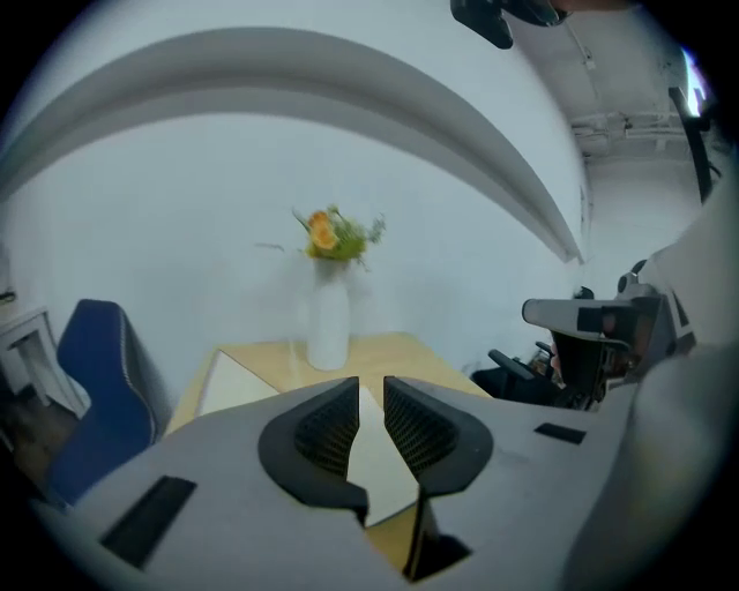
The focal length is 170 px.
(1) Which has the larger distance to the camera, the point at x=293, y=184 or the point at x=368, y=252? Reply in plain English.
Solution: Measured from the camera, the farther of the point at x=293, y=184 and the point at x=368, y=252 is the point at x=368, y=252.
(2) Which of the point at x=372, y=260 or the point at x=253, y=248 is the shorter distance from the camera? Reply in plain English.
Solution: In the comparison between the point at x=372, y=260 and the point at x=253, y=248, the closer to the camera is the point at x=253, y=248.
(3) Identify the one closer to the camera: the point at x=300, y=166 or the point at x=460, y=287. Reply in plain English.
Solution: Of the point at x=300, y=166 and the point at x=460, y=287, nearest the camera position is the point at x=300, y=166.
(4) Please give distance of the point at x=293, y=184 from the point at x=460, y=287. Roughly is fine. Reply in plain English.
Solution: The actual distance between the point at x=293, y=184 and the point at x=460, y=287 is close to 0.71 metres.
(5) Report the depth value at the point at x=478, y=154. Roughly is fine. Reply in plain English.
Solution: From where the picture was taken, the point at x=478, y=154 is about 0.56 metres away.
